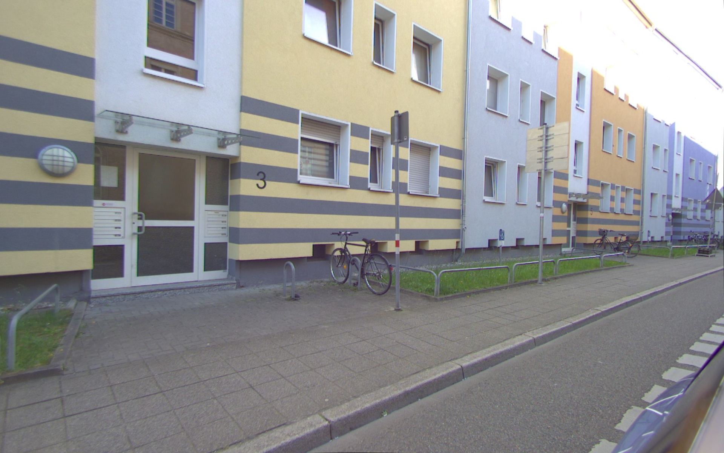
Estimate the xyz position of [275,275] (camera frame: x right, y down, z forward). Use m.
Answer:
(-1.57, 0.99, 7.17)

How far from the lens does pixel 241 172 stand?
21.3ft

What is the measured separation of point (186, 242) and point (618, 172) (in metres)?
20.1

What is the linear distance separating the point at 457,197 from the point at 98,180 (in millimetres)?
8586

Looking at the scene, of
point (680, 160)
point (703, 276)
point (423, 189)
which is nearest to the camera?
point (423, 189)

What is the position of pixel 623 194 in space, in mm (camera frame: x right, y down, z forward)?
(13519, -1338, 19014)

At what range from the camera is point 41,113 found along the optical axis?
4.75 meters

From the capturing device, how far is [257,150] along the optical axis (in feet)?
22.0

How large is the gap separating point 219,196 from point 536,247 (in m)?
11.8

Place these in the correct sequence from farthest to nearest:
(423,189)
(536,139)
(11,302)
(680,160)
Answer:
1. (680,160)
2. (423,189)
3. (536,139)
4. (11,302)

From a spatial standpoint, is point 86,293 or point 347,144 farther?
point 347,144

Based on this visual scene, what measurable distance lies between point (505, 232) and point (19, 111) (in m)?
12.0

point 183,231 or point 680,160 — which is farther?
point 680,160

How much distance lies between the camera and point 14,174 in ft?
15.1

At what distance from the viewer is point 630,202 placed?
2036 cm

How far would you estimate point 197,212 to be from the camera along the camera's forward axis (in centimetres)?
647

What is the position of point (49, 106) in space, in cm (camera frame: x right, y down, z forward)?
(-394, -142, 479)

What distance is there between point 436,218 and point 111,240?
745cm

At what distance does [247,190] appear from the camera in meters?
6.62

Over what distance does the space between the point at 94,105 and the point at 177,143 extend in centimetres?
113

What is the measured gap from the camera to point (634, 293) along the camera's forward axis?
7.69 m

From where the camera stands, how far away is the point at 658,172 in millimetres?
22081
